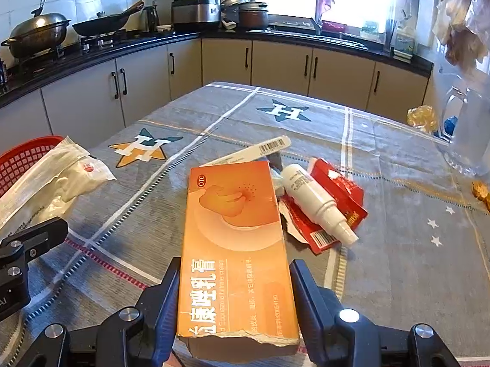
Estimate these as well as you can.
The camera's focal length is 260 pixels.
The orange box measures 4.5 centimeters across.
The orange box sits 11.6 centimeters from the camera.
